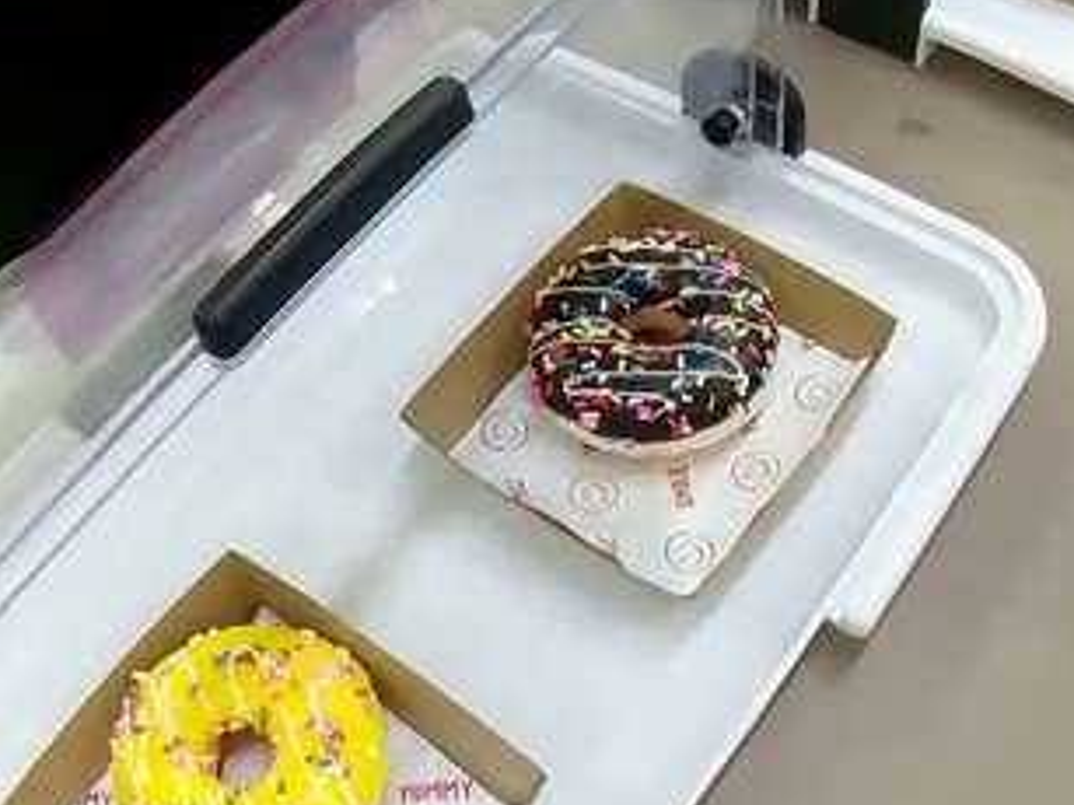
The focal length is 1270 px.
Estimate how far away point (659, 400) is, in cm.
44.1
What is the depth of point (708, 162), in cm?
52.3
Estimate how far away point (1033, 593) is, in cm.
43.3
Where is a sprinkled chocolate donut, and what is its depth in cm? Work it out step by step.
Pixel: (652, 334)
Opposite edges: (530, 341), (778, 341)
Size in pixels = 778 - 530 = 248 px
Real size ~ 9.1 cm
Depth = focal length * real size / size in pixels = 1270 * 9.1 / 248 = 46.6 cm
